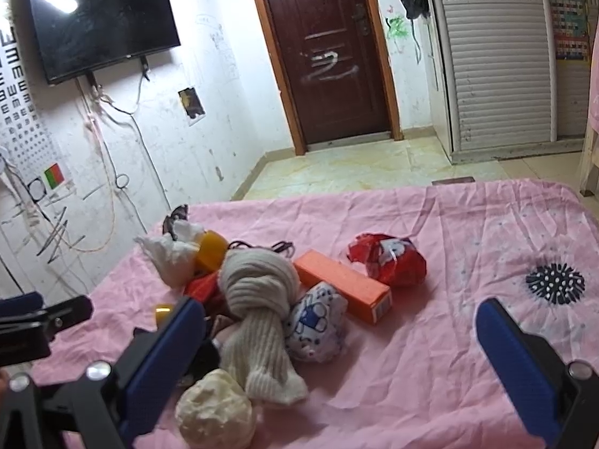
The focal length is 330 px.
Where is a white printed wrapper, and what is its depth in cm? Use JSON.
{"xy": [315, 322], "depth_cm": 21.1}
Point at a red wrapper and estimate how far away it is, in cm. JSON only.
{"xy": [387, 252], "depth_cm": 26.6}
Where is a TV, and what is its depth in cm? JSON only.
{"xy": [97, 13], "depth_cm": 91.0}
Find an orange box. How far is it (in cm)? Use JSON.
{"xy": [342, 284], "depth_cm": 25.2}
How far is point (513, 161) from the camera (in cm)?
193.9
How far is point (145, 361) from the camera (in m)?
0.070
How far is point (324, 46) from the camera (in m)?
2.387
